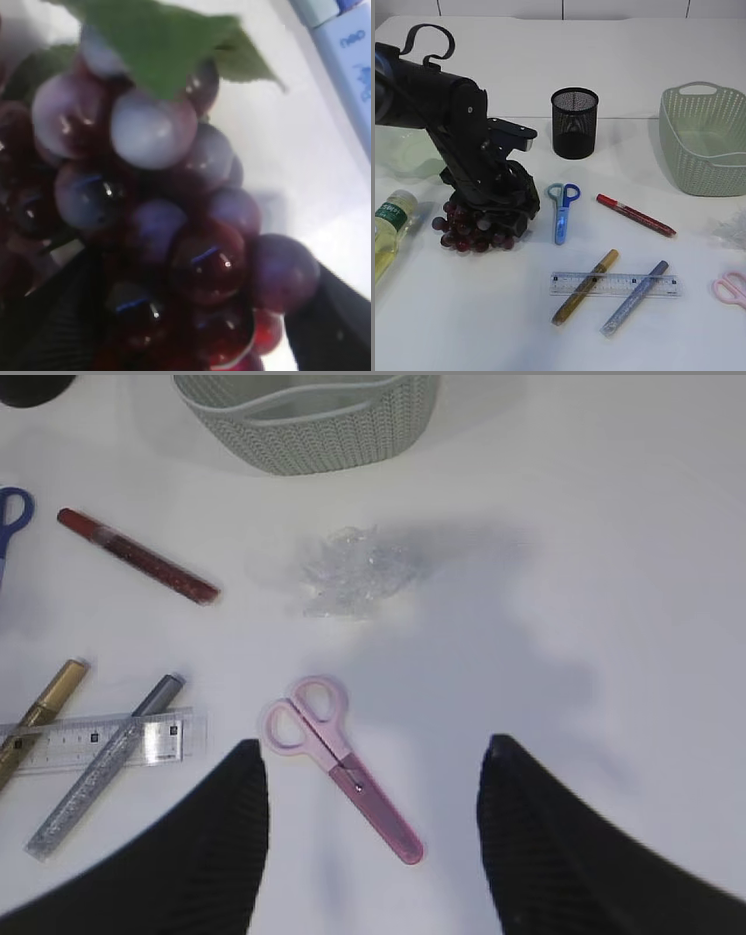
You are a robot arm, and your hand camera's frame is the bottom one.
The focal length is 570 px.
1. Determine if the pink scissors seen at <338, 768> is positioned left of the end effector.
Yes
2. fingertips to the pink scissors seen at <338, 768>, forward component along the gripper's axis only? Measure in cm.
Around 17.3 cm
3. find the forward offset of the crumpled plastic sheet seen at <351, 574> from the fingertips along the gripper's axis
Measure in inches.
Around 10.0 in
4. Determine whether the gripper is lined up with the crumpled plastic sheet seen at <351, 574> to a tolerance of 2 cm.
No
